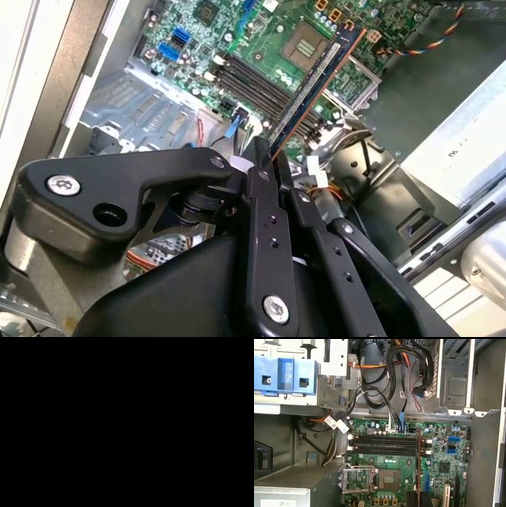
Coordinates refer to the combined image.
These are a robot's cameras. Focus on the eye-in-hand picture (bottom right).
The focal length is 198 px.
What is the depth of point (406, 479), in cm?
39.5
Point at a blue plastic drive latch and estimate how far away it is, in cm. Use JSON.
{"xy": [281, 375], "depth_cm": 22.9}
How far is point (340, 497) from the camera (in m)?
0.389
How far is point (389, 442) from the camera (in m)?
0.382
